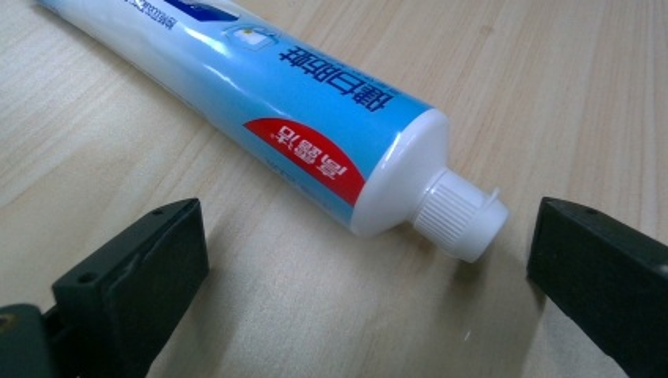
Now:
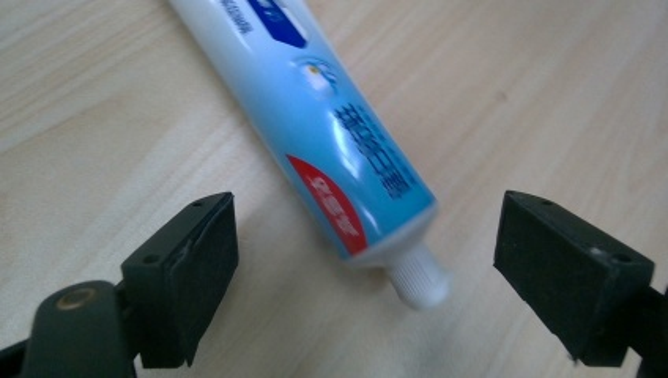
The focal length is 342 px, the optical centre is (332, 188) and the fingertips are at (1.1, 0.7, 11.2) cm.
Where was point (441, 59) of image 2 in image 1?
[405, 21]
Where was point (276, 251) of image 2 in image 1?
[274, 258]
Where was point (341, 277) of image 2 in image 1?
[370, 264]
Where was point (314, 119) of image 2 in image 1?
[258, 71]
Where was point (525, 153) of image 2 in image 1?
[542, 71]
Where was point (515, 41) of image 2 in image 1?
out of view
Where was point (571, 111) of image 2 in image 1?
[575, 18]
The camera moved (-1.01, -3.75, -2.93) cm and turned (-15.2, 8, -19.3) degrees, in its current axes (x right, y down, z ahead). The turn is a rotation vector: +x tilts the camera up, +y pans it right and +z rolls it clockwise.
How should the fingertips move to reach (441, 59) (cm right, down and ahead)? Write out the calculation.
Same point in image 1: (405, 21)
Lens distortion: small
With the camera's turn undone = (405, 21) rotated by (15.2, -8, 19.3) degrees = (439, -68)
Disparity in y = -68 - 59 = -127 px
Pixels from centre = -68 - 188 = -256 px
Depth = (focal length × move down - pixels from centre × move ahead) / disparity = (342 × (-3.75) - (-256) × (-2.93)) / (-127) = (-1282.5 - 750.08) / (-127) = -2032.58 / (-127) = 16.0 cm
Right of the camera = (x - centre x) × depth / focal length = (441 - 332) × 16.0 / 342 = 5.1 cm
Down from the camera = (y - centre y) × depth / focal length = (59 - 188) × 16.0 / 342 = -6.0 cm
Offset = (right, down, depth) - fingertips = (5.1, -6.0, 16.0) - (1.1, 0.7, 11.2) = (4.0, -6.7, 4.8) cm
Would the fingertips close on that exact spot? no
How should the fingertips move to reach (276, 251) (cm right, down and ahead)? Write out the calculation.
Same point in image 1: (274, 258)
Lens distortion: small
With the camera's turn undone = (274, 258) rotated by (15.2, -8, 19.3) degrees = (220, 137)
Disparity in y = 137 - 251 = -114 px
Pixels from centre = 137 - 188 = -51 px
Depth = (focal length × move down - pixels from centre × move ahead) / disparity = (342 × (-3.75) - (-51) × (-2.93)) / (-114) = (-1282.5 - 149.43) / (-114) = -1431.93 / (-114) = 12.6 cm
Right of the camera = (x - centre x) × depth / focal length = (276 - 332) × 12.6 / 342 = -2.1 cm
Down from the camera = (y - centre y) × depth / focal length = (251 - 188) × 12.6 / 342 = 2.3 cm
Offset = (right, down, depth) - fingertips = (-2.1, 2.3, 12.6) - (1.1, 0.7, 11.2) = (-3.2, 1.6, 1.4) cm
Would the fingertips close on that exact spot? no
